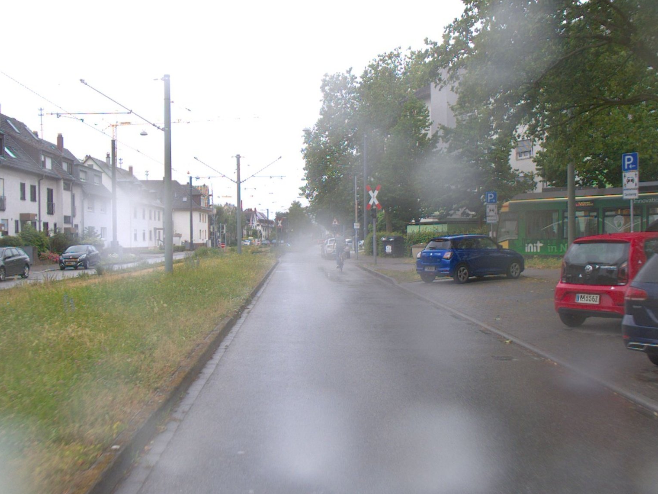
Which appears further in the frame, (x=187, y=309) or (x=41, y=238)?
(x=41, y=238)

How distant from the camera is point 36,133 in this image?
231 ft

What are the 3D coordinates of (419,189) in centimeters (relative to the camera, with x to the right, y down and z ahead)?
(601, -363, 4670)

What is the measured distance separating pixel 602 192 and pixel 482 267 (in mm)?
10456

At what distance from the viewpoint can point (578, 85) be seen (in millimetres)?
24245

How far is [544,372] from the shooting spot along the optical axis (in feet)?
27.2

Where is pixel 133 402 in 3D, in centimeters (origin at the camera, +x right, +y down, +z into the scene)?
(-162, 124, 578)

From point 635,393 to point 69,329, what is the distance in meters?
6.88

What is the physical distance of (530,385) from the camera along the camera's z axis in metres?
7.55

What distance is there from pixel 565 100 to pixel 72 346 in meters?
24.1

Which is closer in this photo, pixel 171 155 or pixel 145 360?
pixel 145 360

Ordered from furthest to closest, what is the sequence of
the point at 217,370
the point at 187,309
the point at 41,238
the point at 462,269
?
the point at 41,238, the point at 462,269, the point at 187,309, the point at 217,370

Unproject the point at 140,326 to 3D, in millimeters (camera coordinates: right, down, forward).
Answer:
(-2759, 1109, 10149)

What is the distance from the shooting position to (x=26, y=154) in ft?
186

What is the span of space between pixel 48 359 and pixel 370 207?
30.1 m

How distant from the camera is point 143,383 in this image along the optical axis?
645cm

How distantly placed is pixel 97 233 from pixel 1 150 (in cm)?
1769

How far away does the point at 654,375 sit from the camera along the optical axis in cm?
782

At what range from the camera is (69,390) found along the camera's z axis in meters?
5.58

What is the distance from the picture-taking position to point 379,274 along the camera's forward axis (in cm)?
2913

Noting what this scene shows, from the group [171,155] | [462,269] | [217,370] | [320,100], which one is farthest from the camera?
[320,100]

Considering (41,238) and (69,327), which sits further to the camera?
(41,238)

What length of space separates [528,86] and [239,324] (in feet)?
53.1
